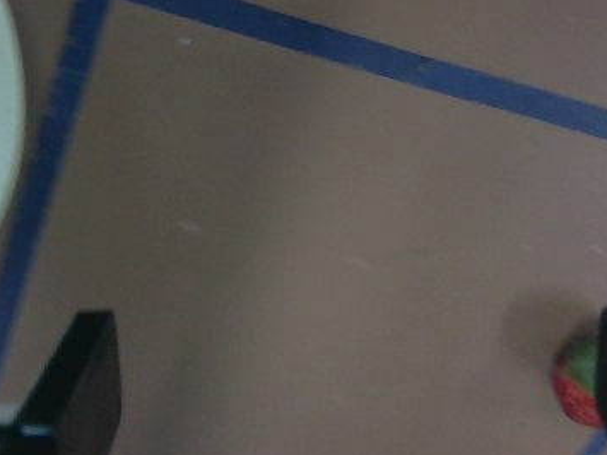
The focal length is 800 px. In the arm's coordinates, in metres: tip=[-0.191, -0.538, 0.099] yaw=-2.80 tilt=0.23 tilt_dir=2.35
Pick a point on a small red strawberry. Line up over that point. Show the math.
Small red strawberry: at (575, 363)
Spot straight below the gripper: (307, 129)
Gap right in the image ≈ 0.094 m
Gap up in the image ≈ -0.092 m
Image right, in the arm's axes = (cos(yaw), sin(yaw)) = (cos(-2.80), sin(-2.80)) = (-0.942, -0.335)
Image up, in the arm's axes = (-sin(yaw), cos(yaw)) = (0.335, -0.942)
Move = gap right × image right + gap up × image up = 0.094 × (-0.942, -0.335) + (-0.092) × (0.335, -0.942) = (-0.119, 0.055) m
New position = tip + move = (-0.191, -0.538) + (-0.119, 0.055) = (-0.310, -0.483) m
Length of the move = √((-0.119)² + 0.055²) = 0.131 m
Lined up already (within 0.02 m)? 0.131 ≥ 0.02, so no
